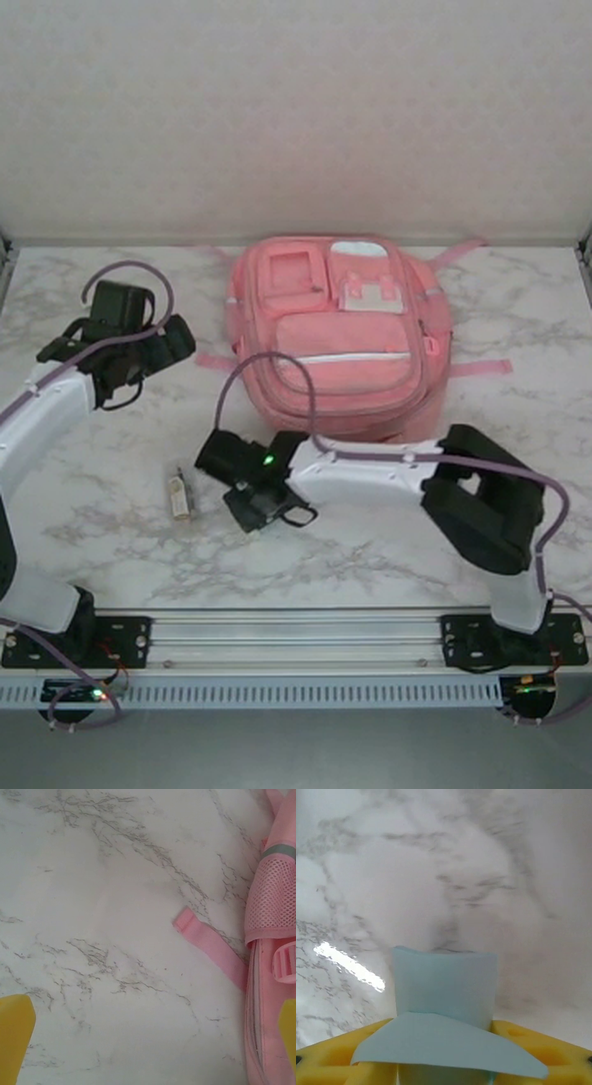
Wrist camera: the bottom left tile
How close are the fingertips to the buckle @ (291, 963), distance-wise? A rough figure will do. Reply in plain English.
The distance separating the buckle @ (291, 963) from the fingertips is 6 inches.

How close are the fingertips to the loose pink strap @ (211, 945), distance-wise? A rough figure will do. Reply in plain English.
The distance separating the loose pink strap @ (211, 945) from the fingertips is 7 inches.

